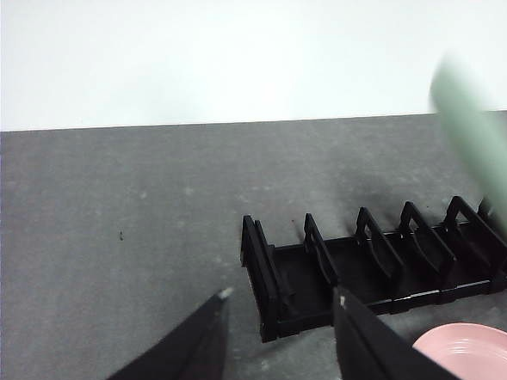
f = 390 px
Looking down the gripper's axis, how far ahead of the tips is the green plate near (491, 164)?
Approx. 17.1cm.
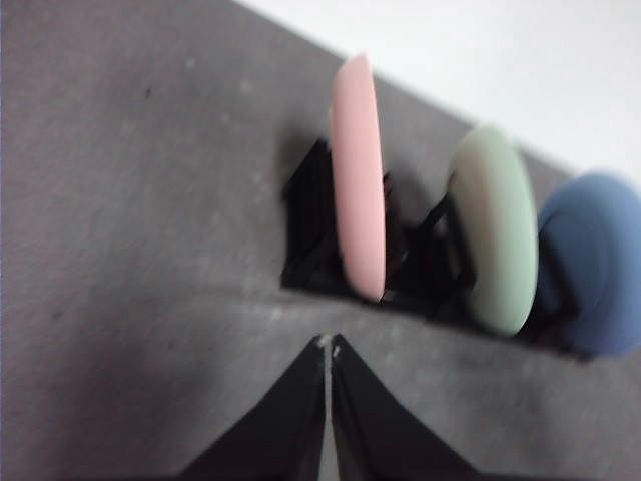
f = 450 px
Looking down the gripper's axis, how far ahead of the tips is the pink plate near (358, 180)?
Approx. 18.4cm.
